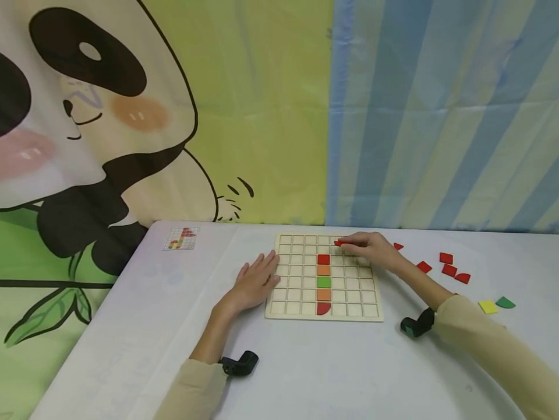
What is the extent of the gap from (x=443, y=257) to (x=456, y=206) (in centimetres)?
12.9

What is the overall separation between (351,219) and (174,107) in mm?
426

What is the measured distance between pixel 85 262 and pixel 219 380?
1.189 feet

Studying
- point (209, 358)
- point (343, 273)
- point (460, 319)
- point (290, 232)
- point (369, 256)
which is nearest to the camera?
point (460, 319)

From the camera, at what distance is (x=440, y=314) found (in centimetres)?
39.4

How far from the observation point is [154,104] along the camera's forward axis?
473 millimetres

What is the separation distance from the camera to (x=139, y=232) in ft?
2.22

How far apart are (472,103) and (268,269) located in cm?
47.5

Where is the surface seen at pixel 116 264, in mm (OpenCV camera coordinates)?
(-346, 128, 615)

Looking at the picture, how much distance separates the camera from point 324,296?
0.52 m

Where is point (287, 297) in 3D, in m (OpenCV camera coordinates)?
(0.017, 0.190, 0.536)

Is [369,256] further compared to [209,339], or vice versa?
[369,256]

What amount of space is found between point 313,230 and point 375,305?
9.10 inches

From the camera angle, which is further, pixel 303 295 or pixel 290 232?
pixel 290 232

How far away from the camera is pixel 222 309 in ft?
1.51

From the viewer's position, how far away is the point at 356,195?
1.838 feet

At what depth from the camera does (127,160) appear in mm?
578

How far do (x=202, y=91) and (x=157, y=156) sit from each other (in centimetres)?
20.4

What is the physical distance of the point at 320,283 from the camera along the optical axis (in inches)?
21.52

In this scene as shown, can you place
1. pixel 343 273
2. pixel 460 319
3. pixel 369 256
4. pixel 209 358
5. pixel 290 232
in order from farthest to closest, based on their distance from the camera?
pixel 290 232
pixel 343 273
pixel 369 256
pixel 209 358
pixel 460 319

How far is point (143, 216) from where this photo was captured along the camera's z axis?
0.73 m

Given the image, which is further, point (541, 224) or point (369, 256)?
point (541, 224)

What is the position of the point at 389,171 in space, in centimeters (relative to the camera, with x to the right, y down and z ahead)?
(21.0, -8.1, 50.4)
